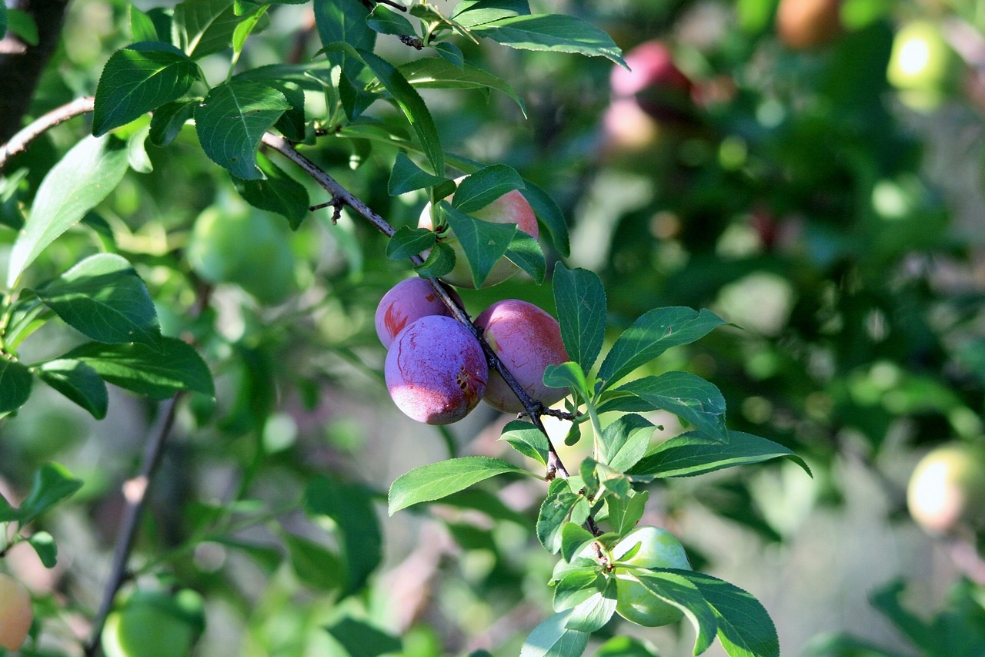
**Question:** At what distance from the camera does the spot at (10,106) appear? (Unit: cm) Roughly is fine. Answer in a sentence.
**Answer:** The z-distance from the camera to the spot at (10,106) is 54 centimeters.

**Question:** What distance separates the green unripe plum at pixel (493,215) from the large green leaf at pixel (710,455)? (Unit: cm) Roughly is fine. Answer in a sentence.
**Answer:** In the real scene, the green unripe plum at pixel (493,215) and the large green leaf at pixel (710,455) are separated by 11 centimeters, point to point.

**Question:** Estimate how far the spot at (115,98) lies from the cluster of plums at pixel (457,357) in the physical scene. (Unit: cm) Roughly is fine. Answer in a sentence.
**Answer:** Going straight from the cluster of plums at pixel (457,357) to the spot at (115,98) covers 14 centimeters.

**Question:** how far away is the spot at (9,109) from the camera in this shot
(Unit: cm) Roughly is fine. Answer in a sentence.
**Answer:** From where the picture was taken, the spot at (9,109) is about 54 centimeters away.

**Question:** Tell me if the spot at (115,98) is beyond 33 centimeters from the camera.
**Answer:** yes

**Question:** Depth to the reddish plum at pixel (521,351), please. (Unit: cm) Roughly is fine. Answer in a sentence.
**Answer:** The depth of the reddish plum at pixel (521,351) is 46 centimeters.

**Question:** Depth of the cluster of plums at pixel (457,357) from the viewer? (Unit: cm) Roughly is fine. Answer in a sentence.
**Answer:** Along the camera's viewing axis, the cluster of plums at pixel (457,357) is 44 centimeters out.

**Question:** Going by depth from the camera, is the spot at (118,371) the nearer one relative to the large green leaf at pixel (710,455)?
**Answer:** no

